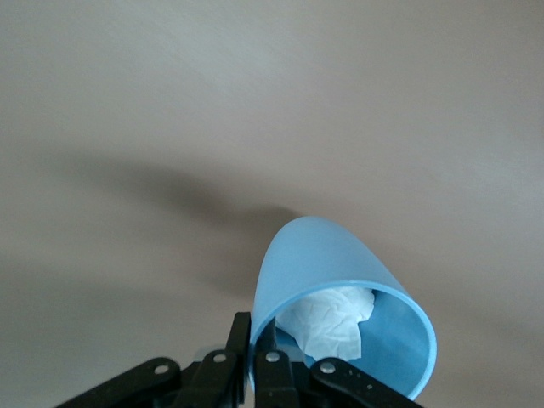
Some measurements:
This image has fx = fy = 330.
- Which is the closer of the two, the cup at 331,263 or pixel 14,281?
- Looks like the cup at 331,263.
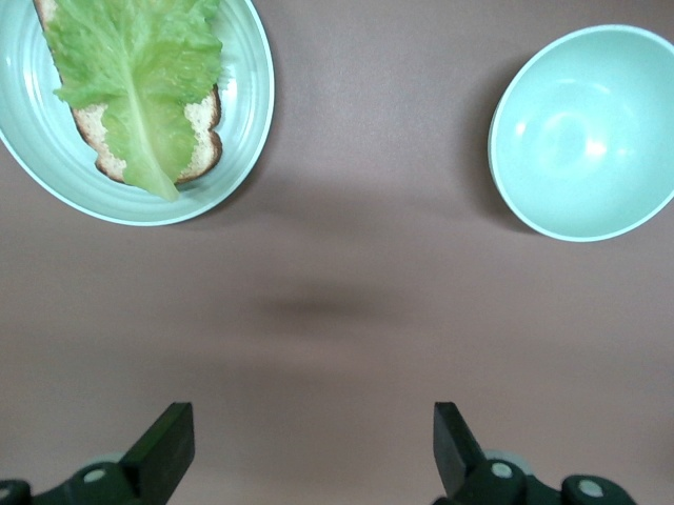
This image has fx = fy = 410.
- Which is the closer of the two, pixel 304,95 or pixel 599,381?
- Looks like pixel 304,95.
